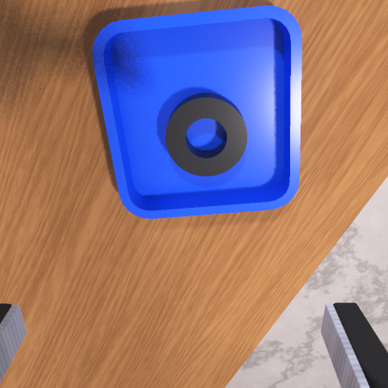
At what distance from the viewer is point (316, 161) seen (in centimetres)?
31.4

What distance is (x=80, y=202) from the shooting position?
0.34 meters

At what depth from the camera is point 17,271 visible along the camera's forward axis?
37.0 cm

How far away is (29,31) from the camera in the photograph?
0.27 metres

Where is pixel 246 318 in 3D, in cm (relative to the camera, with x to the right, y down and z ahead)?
(5.5, 13.0, 39.2)

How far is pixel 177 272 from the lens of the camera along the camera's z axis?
1.205ft

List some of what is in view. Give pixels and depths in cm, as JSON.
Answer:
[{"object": "tray", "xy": [187, 69], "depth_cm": 28.1}]

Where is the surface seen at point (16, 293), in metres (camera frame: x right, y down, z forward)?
(-0.179, 0.100, 0.382)

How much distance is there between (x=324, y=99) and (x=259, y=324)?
238 millimetres

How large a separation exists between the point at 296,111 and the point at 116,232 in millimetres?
193

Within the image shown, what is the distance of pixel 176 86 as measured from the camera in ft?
0.94

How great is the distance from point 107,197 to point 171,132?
93mm

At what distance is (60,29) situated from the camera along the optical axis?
27.3cm

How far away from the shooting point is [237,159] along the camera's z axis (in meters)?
0.29
